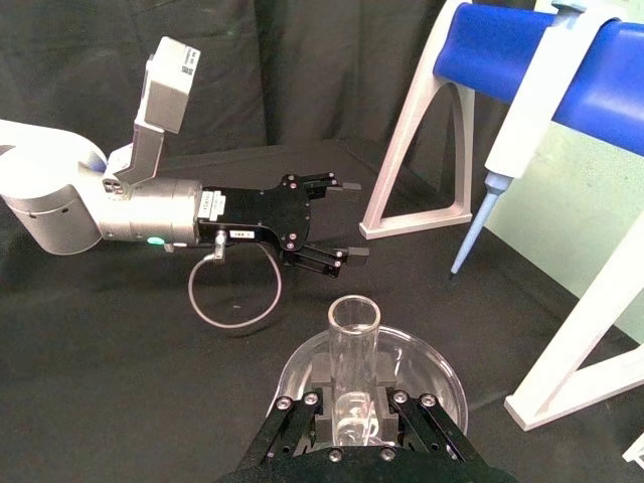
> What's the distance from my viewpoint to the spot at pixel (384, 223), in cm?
53.1 centimeters, roughly.
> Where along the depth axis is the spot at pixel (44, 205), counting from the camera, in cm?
29.9 centimeters from the camera.
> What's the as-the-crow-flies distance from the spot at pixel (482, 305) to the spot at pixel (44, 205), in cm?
Straight line: 41.8 centimeters.
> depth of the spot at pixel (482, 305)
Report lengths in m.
The camera is 0.429 meters from the spot at pixel (482, 305).
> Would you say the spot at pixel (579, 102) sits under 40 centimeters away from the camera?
yes
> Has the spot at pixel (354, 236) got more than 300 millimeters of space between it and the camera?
yes
